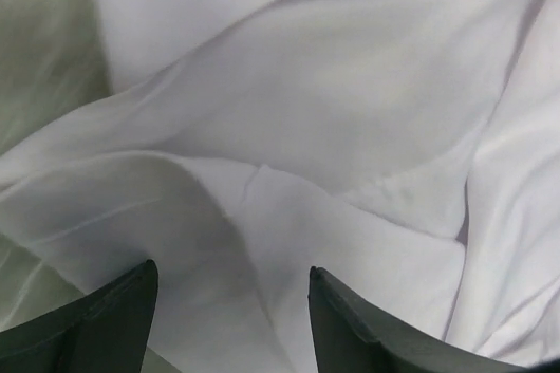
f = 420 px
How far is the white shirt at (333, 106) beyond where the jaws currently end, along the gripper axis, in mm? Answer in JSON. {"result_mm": 48}
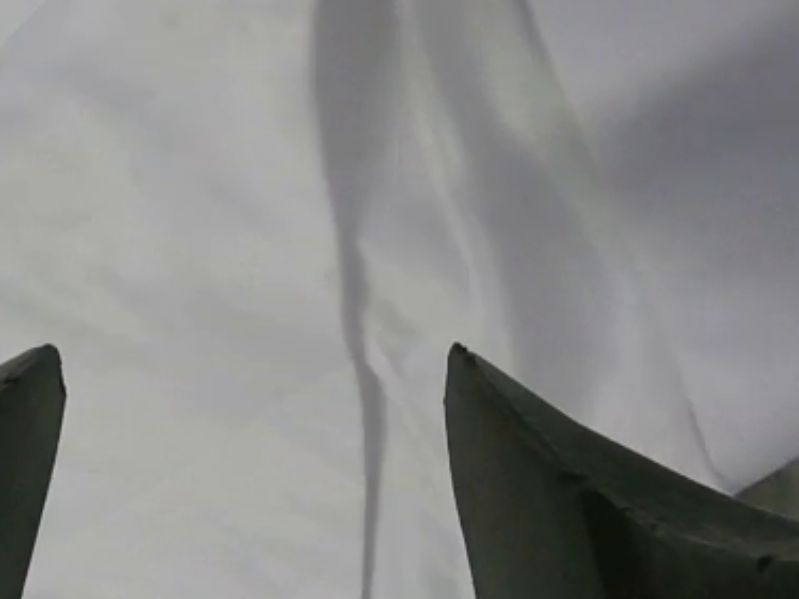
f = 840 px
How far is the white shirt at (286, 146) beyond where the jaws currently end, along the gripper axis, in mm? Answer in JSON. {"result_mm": 99}
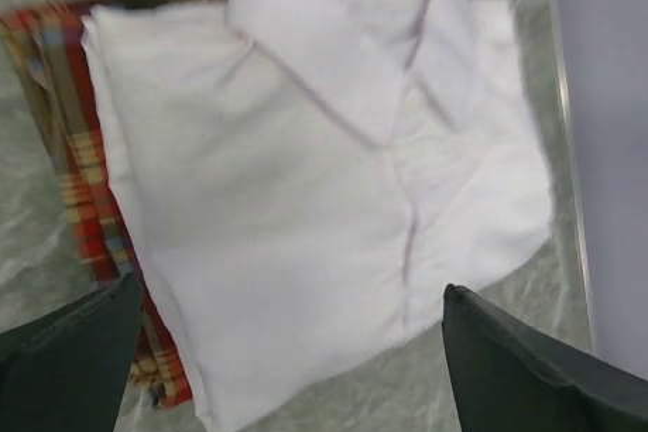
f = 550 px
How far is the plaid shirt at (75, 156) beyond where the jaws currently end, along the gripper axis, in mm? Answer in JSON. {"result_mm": 102}
